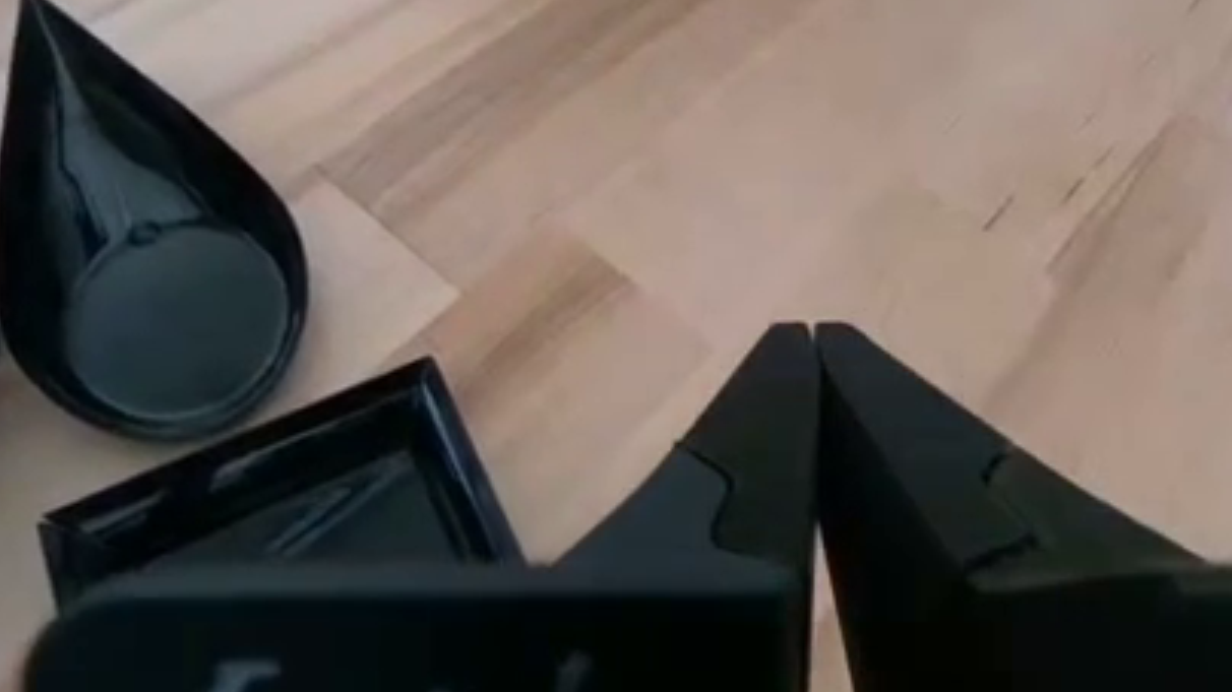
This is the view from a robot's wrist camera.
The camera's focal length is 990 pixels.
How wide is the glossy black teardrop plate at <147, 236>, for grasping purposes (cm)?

6.6 centimetres.

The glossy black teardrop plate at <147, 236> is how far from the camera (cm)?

18.8 centimetres.

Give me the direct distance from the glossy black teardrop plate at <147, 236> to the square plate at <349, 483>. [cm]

6.4 centimetres.

